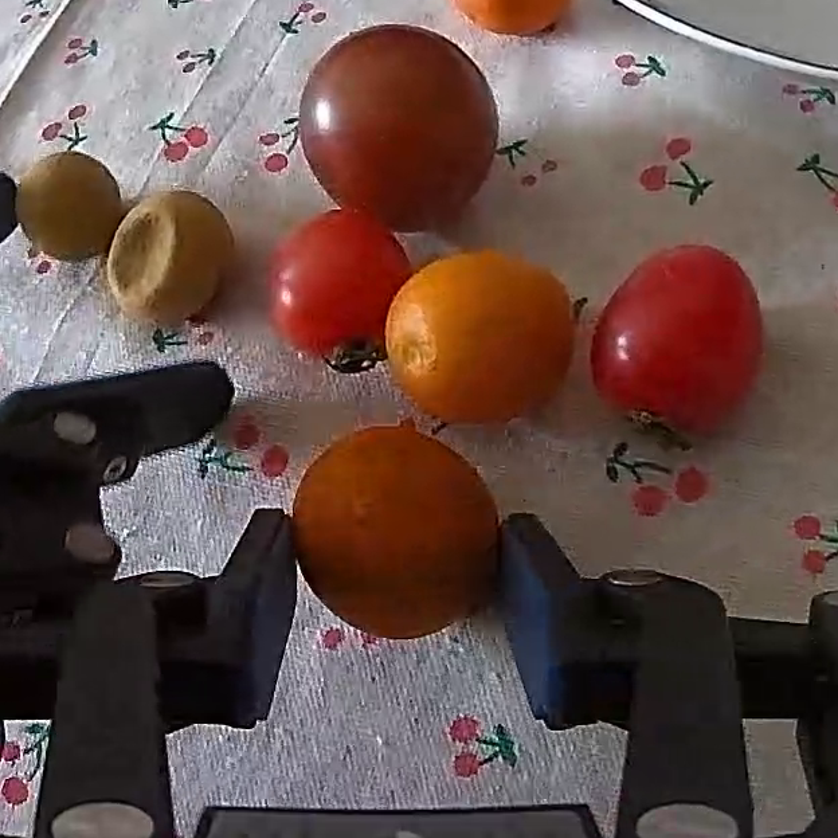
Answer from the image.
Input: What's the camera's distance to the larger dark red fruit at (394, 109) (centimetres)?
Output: ~19.0cm.
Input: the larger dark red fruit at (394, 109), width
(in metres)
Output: ~0.041m.
